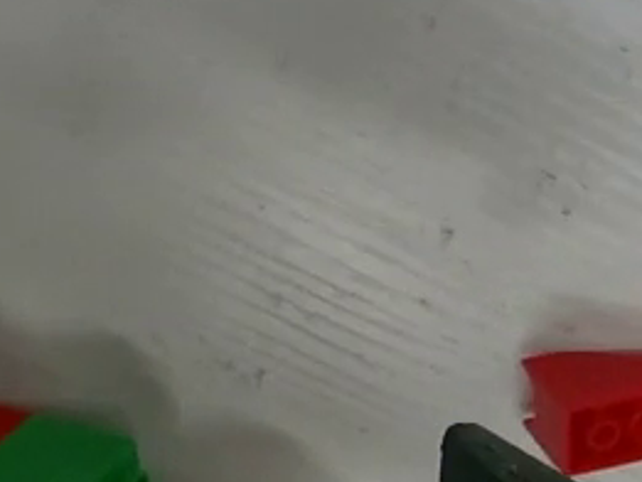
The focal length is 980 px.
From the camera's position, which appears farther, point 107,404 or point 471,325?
point 107,404

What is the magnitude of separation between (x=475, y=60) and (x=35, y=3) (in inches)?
3.17

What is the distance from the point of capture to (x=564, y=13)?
170 millimetres

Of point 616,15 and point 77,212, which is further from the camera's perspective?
point 77,212

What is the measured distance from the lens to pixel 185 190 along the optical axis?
7.53 inches

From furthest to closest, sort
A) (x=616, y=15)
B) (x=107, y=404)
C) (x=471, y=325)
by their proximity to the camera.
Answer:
(x=107, y=404)
(x=471, y=325)
(x=616, y=15)

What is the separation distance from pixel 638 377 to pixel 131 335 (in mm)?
102

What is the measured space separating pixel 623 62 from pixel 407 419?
0.269ft

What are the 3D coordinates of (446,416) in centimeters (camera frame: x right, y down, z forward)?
(2.6, 3.7, 20.5)

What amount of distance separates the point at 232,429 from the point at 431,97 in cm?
8.5

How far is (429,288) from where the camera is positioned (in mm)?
193

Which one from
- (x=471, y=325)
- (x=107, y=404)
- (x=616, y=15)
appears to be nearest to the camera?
(x=616, y=15)

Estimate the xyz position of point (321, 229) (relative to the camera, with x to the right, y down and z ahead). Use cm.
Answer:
(0.0, -0.2, 19.1)

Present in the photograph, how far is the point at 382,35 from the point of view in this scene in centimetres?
17.5

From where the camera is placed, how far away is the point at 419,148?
18.2cm

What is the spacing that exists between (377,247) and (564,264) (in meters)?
0.04

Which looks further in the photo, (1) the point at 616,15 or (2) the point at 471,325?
(2) the point at 471,325

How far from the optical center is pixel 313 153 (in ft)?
0.61

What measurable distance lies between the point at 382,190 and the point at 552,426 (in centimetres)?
5.4

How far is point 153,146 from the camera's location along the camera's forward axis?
0.19m

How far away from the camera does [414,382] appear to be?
7.96 inches

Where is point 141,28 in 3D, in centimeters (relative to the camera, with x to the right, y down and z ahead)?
(-3.3, -3.9, 17.9)

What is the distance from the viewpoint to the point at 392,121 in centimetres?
18.1
